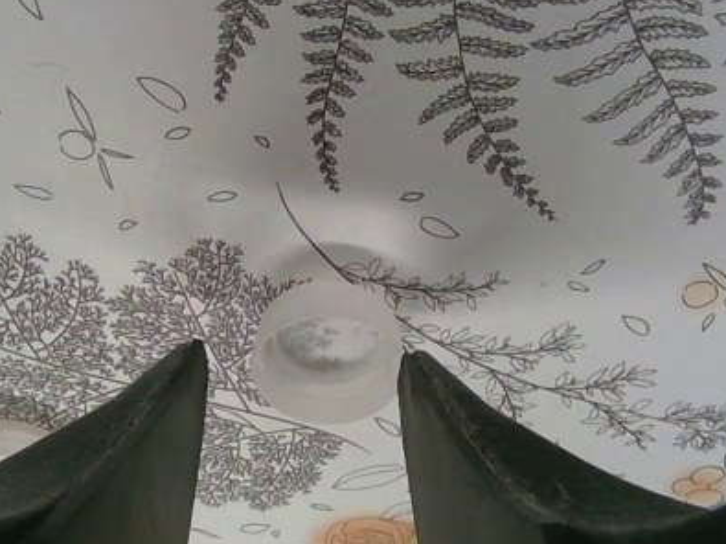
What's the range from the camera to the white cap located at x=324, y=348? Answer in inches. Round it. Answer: 6 in or so.
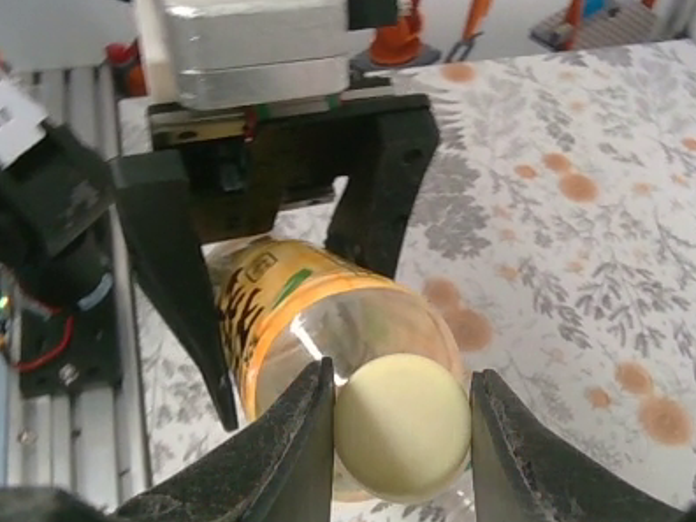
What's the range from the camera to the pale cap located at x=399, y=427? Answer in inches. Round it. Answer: 5 in or so.
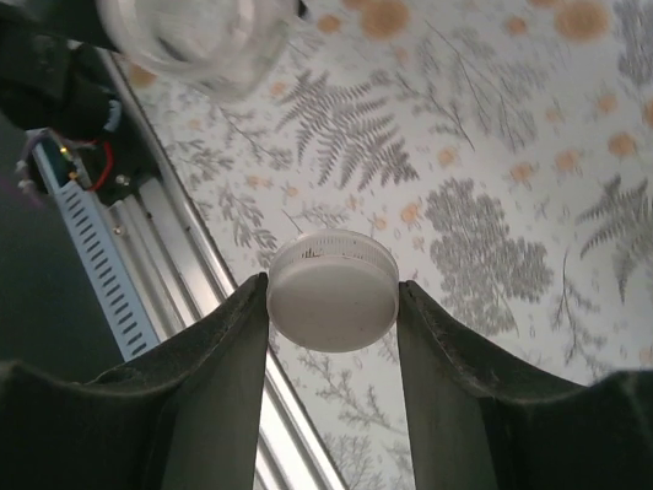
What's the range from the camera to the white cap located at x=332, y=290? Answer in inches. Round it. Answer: 5 in or so.
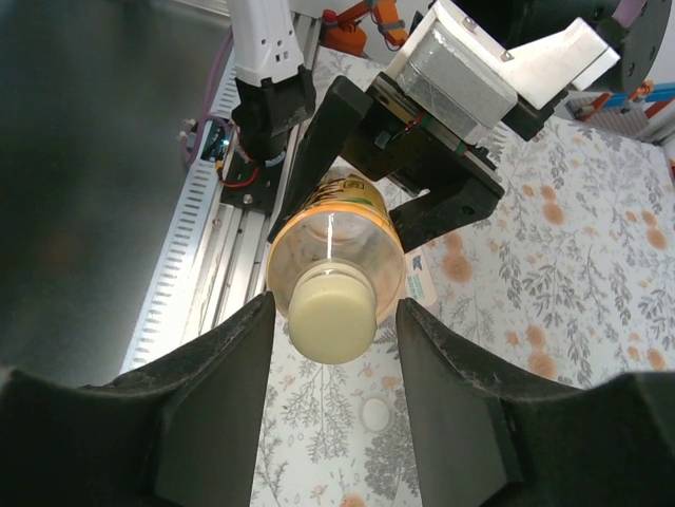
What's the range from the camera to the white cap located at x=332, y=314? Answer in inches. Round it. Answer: 5 in or so.
